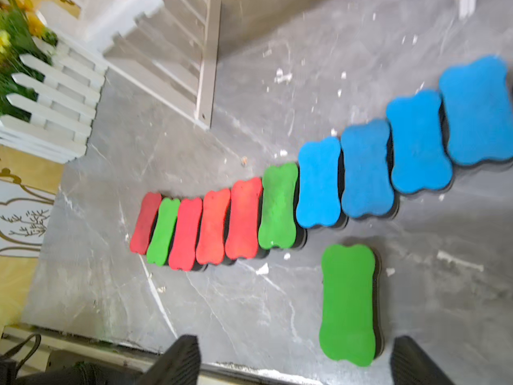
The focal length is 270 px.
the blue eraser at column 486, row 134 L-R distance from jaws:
Right 120 millimetres
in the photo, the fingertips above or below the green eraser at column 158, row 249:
Below
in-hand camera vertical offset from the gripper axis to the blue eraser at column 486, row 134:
Up 43 millimetres
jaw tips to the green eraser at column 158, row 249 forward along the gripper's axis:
177 millimetres
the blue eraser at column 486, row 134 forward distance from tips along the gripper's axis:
106 millimetres
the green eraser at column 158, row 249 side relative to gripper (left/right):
Left
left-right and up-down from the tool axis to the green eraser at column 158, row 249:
Left 144 millimetres, then down 94 millimetres
